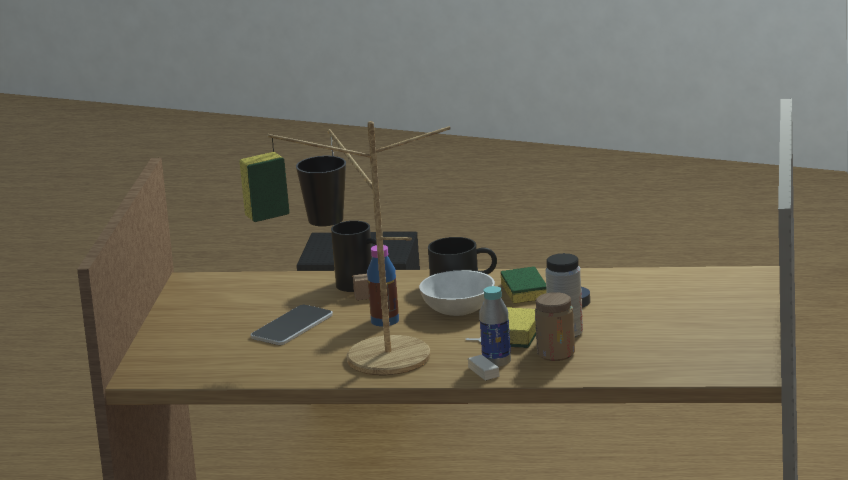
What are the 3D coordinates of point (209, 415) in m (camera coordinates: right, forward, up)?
(-0.534, 6.553, -0.437)

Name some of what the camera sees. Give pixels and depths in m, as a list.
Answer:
- mug [351, 252]: 4.860 m
- cup [323, 188]: 4.555 m

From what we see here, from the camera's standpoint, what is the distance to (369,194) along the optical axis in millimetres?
7947

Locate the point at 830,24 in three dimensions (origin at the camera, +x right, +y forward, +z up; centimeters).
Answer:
(119.2, 771.4, 63.2)

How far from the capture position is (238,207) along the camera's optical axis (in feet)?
25.974

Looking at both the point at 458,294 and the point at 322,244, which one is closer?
the point at 458,294

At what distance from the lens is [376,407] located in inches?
257.18

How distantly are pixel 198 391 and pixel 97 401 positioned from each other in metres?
0.179

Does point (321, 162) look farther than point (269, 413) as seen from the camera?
No

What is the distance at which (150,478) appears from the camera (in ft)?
15.930

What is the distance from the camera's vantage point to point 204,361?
15.212ft

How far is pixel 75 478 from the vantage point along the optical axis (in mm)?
6273

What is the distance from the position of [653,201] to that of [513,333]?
319.4 cm

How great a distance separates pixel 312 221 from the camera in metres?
4.596

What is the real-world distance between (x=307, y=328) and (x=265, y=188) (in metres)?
0.464

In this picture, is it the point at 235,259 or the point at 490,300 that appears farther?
the point at 235,259

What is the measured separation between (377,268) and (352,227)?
239mm

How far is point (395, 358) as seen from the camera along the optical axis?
456.0 cm
